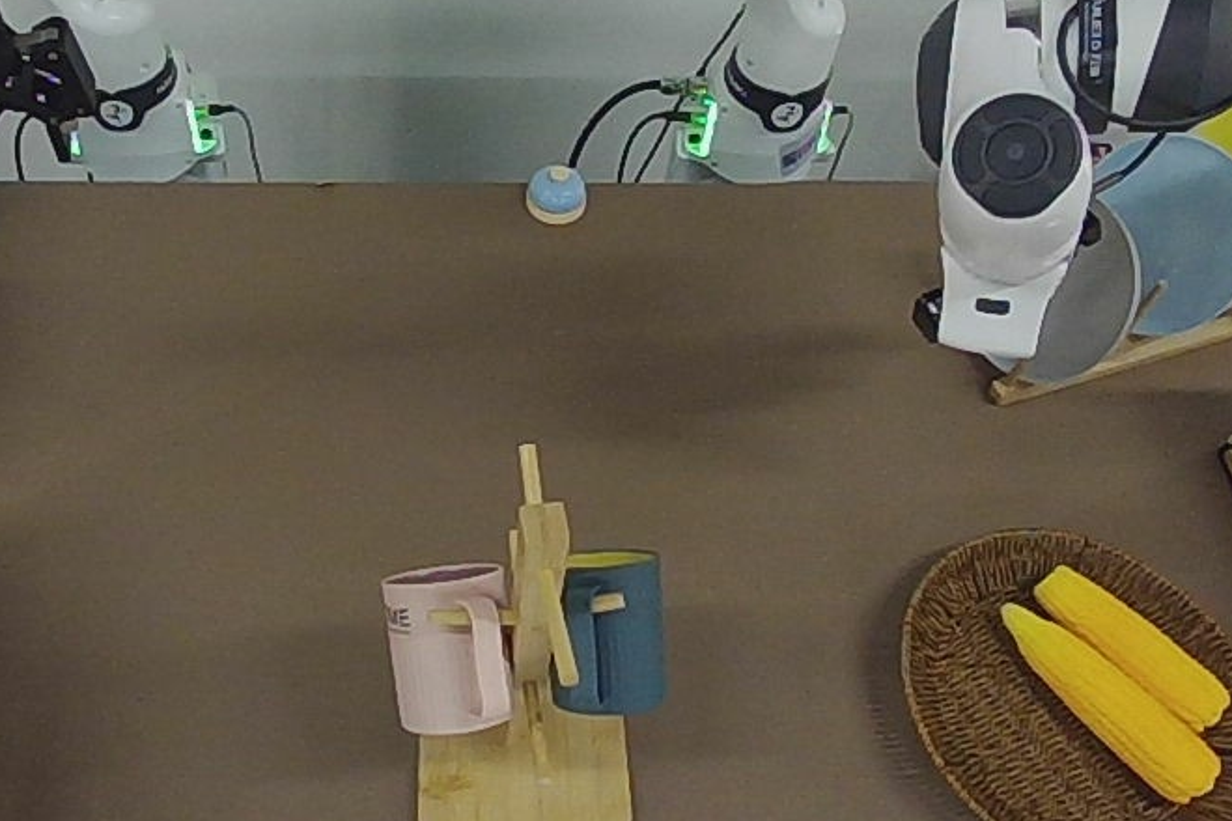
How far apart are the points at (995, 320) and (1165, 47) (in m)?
0.200
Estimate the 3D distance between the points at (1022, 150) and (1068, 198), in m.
0.040
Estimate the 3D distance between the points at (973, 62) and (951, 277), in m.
0.160
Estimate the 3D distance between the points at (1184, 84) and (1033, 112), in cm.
9.9
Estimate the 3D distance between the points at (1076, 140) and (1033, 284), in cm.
14.9
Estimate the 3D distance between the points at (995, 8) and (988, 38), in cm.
2.4
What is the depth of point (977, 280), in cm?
79.5
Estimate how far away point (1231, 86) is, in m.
0.683
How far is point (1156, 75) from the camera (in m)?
0.678
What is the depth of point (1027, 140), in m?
0.662
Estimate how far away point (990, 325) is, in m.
0.795
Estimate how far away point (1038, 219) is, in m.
0.671
